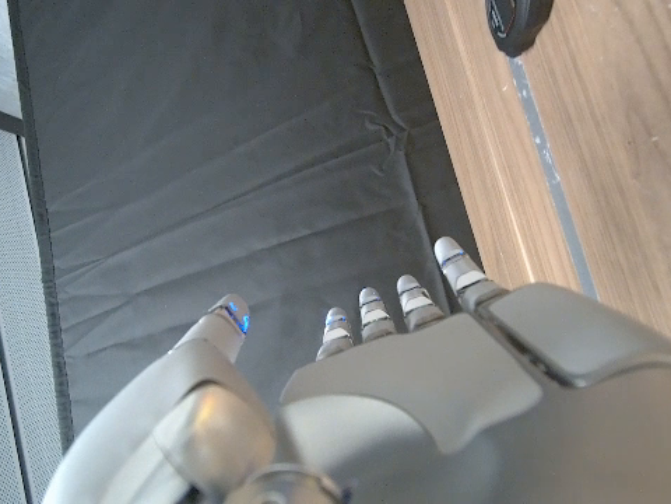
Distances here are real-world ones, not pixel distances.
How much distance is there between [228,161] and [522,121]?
1.548 ft

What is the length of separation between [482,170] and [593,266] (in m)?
0.19

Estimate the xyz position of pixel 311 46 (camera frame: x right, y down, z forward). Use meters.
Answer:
(-0.044, -0.337, 0.565)

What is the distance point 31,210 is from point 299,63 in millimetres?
1328

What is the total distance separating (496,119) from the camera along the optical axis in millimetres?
326

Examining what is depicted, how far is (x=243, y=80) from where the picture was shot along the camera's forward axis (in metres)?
0.59

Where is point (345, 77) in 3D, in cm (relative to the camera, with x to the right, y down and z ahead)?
(1.8, -27.7, 54.8)

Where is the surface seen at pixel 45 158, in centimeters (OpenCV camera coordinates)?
(-63.0, -18.5, 66.9)

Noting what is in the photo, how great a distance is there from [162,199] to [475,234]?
565 millimetres

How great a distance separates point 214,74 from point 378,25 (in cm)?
31.3

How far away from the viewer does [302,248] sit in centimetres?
53.4

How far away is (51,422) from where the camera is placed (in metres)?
1.12

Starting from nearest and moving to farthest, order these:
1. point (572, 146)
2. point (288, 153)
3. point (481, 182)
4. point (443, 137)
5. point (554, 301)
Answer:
1. point (554, 301)
2. point (572, 146)
3. point (481, 182)
4. point (443, 137)
5. point (288, 153)

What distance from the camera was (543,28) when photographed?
223 mm

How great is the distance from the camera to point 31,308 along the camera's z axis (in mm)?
1147

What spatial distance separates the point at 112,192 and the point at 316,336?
49.5 centimetres

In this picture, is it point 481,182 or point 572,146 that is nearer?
point 572,146

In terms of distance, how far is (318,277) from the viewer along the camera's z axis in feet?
1.72

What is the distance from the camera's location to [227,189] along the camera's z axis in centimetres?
57.2

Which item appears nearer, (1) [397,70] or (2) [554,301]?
(2) [554,301]

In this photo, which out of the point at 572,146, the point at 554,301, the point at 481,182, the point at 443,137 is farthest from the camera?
the point at 443,137

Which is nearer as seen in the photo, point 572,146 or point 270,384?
point 572,146

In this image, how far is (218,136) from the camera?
58.6 cm
